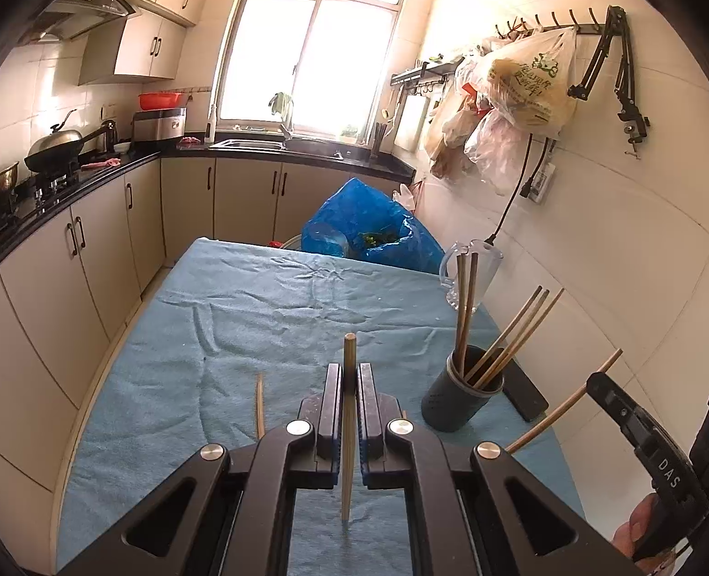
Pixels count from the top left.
Tell me the distance from the viewpoint to the surface at x=260, y=124. Roughly is fine.

68 in

Distance from camera to the surface at x=572, y=282: does it exceed 10 in?

Yes

Given the surface at x=392, y=187 and the surface at x=340, y=301, return the one closer to the camera.

The surface at x=340, y=301

Does the surface at x=360, y=193 sit beyond the 60 in mark from the camera?

No

What distance separates the surface at x=160, y=171 from the camera? Roughly is fine.

48 in

Please determine how far apart the surface at x=134, y=290 and the surface at x=572, y=282 are. Roughly is fine.

71 in

How much is the distance from the surface at x=340, y=301 to the surface at x=360, y=193? Roughly is fine.

18 in

Looking at this photo, what's the depth of the surface at x=134, y=290? Roughly is fine.

46 in

